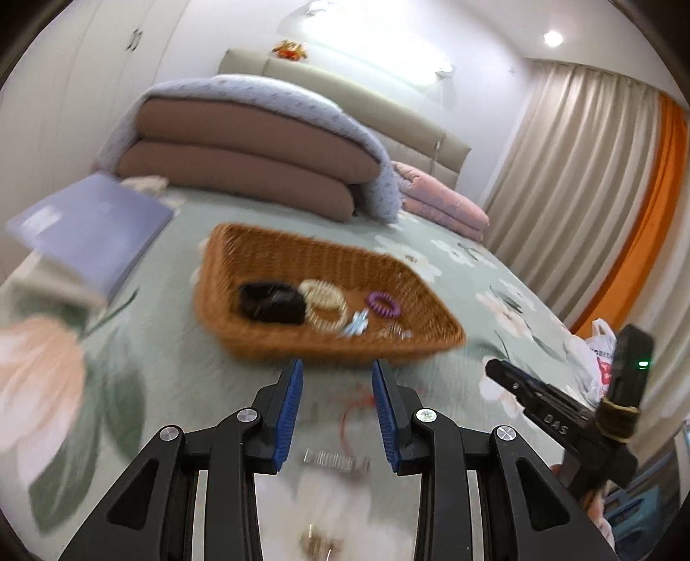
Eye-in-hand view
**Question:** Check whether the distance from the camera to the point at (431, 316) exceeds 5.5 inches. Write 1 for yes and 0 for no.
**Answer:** 1

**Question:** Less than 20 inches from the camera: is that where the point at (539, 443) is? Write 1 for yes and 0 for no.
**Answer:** 1

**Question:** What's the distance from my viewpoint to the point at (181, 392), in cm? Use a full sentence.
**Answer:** The camera is separated from the point at (181, 392) by 17.6 centimeters.

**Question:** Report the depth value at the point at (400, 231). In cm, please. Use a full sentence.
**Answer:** Seen from the camera, the point at (400, 231) lies at a depth of 85.0 centimeters.

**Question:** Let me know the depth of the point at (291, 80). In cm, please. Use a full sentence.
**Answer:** The point at (291, 80) lies at roughly 118.3 centimeters from the camera.

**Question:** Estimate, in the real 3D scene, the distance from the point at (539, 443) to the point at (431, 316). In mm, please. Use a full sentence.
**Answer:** The segment joining the point at (539, 443) and the point at (431, 316) has a length of 265 millimeters.

